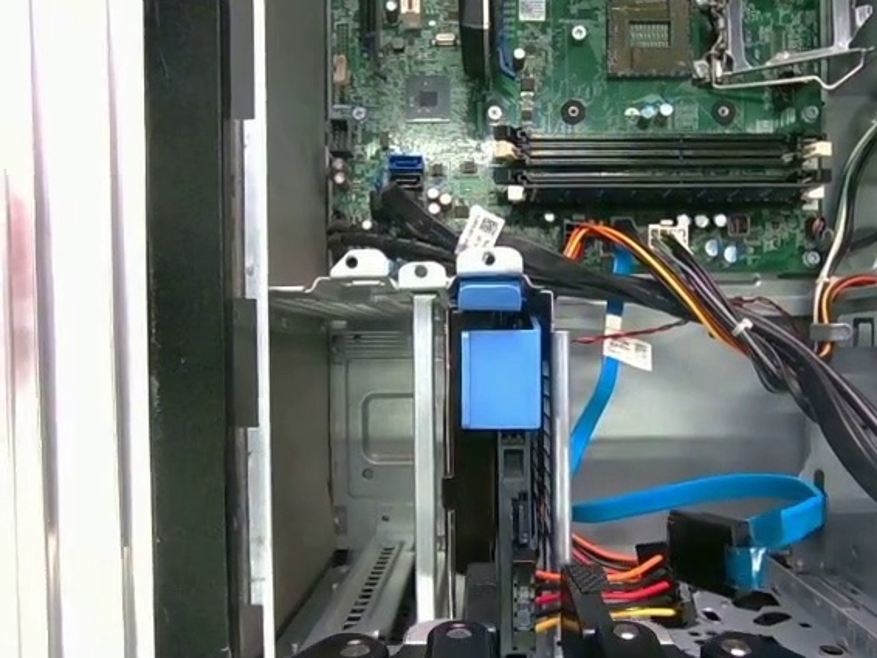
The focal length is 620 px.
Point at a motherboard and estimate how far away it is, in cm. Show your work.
Position in the image: (552, 104)
Edges: (329, 126), (820, 126)
Span in the image = 820 - 329 = 491 px
Real span: about 24.4 cm
Distance from the camera = focal length * real span / span in the image = 620 * 24.4 / 491 = 30.8 cm
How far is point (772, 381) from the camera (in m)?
0.251
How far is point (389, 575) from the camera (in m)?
0.260
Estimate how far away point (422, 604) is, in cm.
16.7
